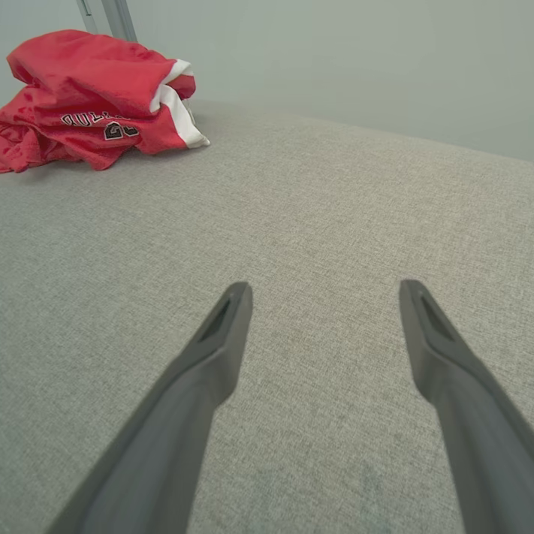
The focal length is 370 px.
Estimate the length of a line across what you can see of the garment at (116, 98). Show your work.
Actual span ≈ 19.1 cm
Edge pixels: (8, 103), (190, 95)
Span in the image = √((190 − 8)² + (103 − 95)²) = 182 px
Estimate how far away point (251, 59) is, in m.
0.804
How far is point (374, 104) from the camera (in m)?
0.729
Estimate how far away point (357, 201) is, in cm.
31.6
